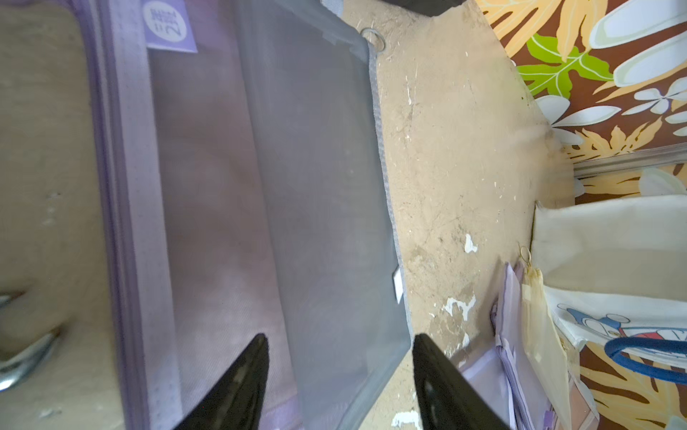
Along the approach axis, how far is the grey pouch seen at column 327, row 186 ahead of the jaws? 4 in
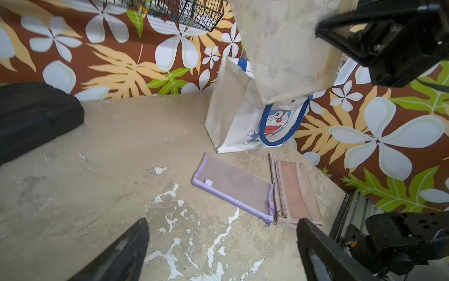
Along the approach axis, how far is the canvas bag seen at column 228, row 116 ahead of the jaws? 15 in
